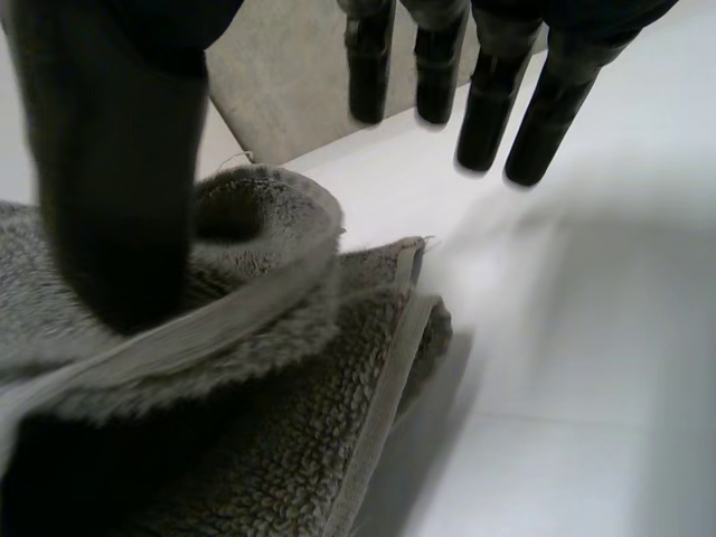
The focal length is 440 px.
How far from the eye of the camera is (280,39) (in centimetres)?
71.7

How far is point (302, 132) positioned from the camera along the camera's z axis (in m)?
0.815

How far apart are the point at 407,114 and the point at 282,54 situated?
0.867 ft

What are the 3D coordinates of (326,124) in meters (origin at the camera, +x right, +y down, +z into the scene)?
(-0.049, -0.247, 0.777)

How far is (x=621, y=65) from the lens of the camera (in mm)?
355

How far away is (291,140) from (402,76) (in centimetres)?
27.1

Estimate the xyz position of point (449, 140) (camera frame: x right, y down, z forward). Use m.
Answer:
(0.092, -0.120, 0.424)

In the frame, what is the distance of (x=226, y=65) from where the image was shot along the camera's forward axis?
31.76 inches

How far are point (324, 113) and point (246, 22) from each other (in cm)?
19.3

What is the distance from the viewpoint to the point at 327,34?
2.204ft

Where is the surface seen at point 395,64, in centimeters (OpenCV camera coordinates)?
(6.1, -29.5, 64.6)

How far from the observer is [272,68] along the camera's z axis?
0.759 m

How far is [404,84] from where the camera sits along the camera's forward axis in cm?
66.0

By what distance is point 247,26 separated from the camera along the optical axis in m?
0.732

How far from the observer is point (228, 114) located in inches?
34.66
